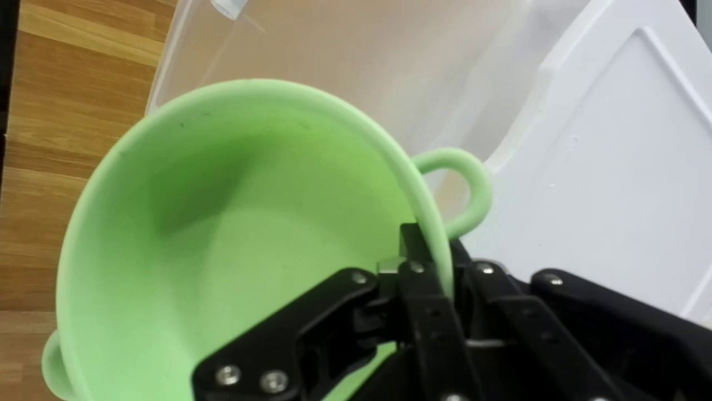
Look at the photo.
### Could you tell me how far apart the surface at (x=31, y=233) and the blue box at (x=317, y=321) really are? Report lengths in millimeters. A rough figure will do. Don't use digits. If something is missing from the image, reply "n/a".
n/a

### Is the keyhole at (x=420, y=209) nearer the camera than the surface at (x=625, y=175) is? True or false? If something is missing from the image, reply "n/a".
n/a

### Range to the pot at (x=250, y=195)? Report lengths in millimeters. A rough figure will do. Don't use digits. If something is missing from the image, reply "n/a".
one hundred ninety-seven millimetres

